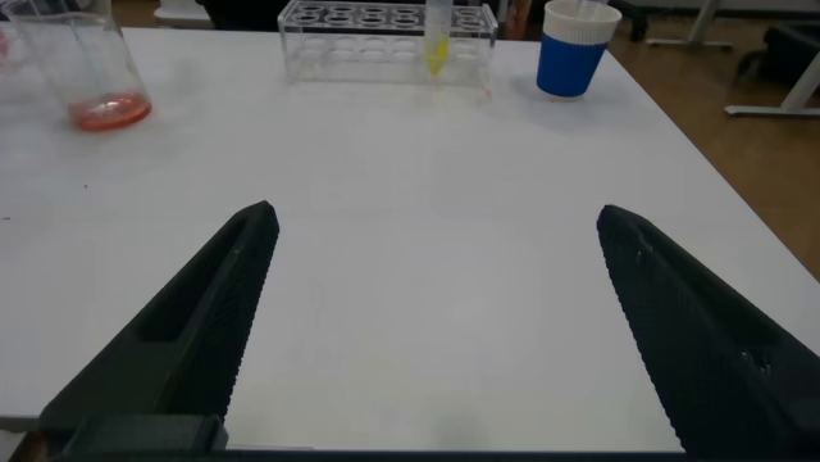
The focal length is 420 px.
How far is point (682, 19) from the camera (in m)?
3.052
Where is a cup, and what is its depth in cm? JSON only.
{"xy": [579, 19], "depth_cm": 41.4}
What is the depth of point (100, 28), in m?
0.360
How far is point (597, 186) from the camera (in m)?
0.367
